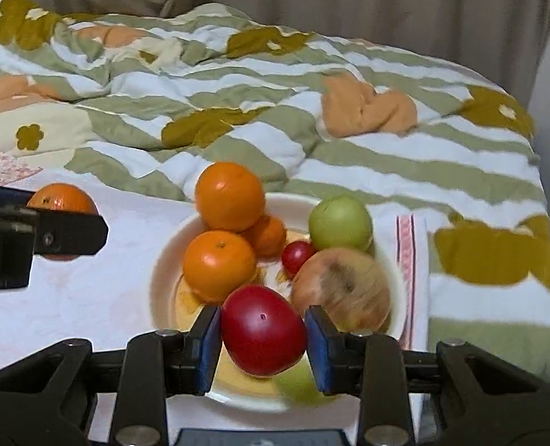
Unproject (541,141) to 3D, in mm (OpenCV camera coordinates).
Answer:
(773, -232, 1035)

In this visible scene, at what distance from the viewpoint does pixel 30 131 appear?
785 mm

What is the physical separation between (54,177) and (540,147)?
3.938ft

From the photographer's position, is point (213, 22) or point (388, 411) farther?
point (213, 22)

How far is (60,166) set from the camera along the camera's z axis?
756 mm

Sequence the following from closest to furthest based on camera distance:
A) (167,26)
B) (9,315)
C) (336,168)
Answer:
(9,315) → (336,168) → (167,26)

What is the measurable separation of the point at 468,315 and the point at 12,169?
2.018 feet

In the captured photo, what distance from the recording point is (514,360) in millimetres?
433

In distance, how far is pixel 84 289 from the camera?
34.6 centimetres

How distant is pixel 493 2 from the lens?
3.590ft

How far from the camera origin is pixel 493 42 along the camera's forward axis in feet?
3.912

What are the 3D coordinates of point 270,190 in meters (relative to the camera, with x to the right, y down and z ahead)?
(-0.007, -0.055, 0.716)

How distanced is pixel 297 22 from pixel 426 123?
0.724 m

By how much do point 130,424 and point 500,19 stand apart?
147.7 cm

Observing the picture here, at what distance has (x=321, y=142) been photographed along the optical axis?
0.829 meters

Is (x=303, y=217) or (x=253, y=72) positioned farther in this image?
(x=253, y=72)

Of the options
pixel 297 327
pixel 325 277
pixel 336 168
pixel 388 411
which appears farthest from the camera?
pixel 336 168

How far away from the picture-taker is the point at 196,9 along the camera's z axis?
4.153ft

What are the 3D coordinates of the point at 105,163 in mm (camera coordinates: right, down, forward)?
(-319, -113, 753)

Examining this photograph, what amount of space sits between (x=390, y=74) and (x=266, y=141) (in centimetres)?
49.5

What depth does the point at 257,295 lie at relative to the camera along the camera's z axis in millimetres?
142

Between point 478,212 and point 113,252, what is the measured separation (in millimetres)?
595

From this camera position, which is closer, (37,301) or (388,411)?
(388,411)
